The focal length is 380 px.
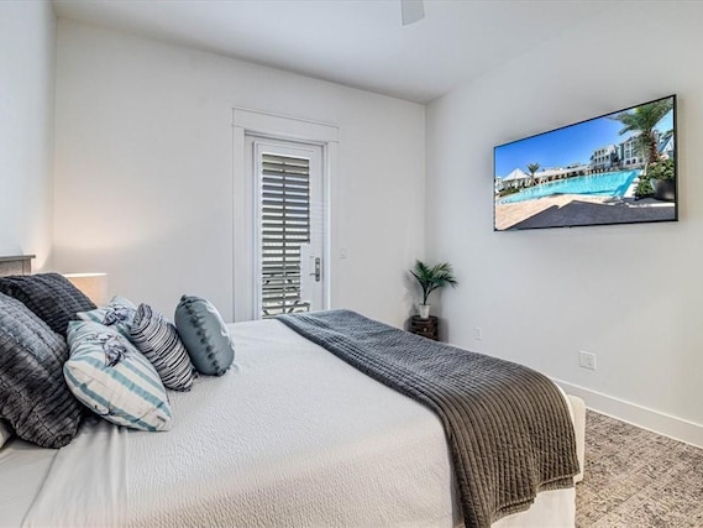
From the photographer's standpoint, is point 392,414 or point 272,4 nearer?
point 392,414

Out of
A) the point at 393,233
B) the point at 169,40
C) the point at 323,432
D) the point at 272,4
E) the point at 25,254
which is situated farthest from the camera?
the point at 393,233

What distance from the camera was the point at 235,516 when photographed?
855 mm

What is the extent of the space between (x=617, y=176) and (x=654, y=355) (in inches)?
46.8

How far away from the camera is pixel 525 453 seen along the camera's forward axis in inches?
48.0

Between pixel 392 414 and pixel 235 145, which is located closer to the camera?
pixel 392 414

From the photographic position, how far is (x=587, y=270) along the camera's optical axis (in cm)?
273

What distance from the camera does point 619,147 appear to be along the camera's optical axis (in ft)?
7.97

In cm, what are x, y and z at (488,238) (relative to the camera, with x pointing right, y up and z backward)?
(131, 25, -355)

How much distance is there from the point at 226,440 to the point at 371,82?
3.61 metres

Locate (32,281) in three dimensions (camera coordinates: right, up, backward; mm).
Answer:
(-1187, -65, -1443)

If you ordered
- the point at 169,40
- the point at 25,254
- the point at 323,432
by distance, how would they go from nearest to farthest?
the point at 323,432 < the point at 25,254 < the point at 169,40

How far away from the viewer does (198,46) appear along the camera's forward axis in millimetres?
3148

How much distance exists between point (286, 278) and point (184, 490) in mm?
2912

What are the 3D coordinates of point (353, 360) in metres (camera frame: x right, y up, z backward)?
(0.01, -0.42, -1.64)

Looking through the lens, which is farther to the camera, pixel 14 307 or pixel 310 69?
pixel 310 69

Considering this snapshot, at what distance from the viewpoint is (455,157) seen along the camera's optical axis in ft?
12.9

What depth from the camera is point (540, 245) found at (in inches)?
121

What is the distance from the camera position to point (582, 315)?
9.10 feet

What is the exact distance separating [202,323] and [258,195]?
2.23m

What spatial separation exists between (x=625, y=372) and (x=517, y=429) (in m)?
1.85

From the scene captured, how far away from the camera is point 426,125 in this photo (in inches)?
170

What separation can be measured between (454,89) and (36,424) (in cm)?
414
